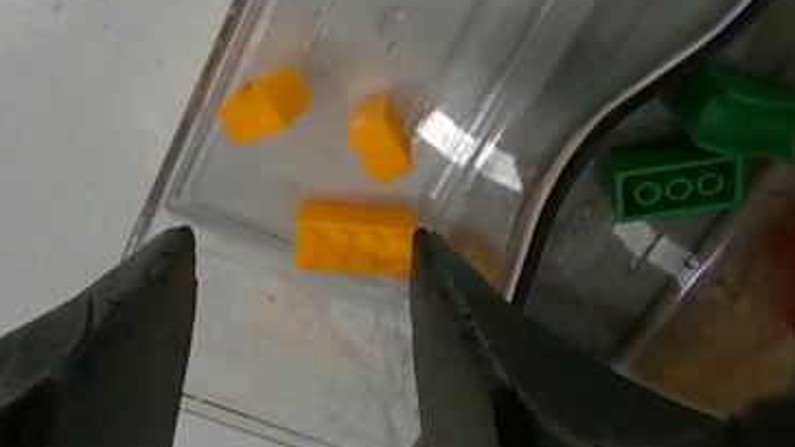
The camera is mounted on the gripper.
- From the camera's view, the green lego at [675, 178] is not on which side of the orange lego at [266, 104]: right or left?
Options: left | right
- left
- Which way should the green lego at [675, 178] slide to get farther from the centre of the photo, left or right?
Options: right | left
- right
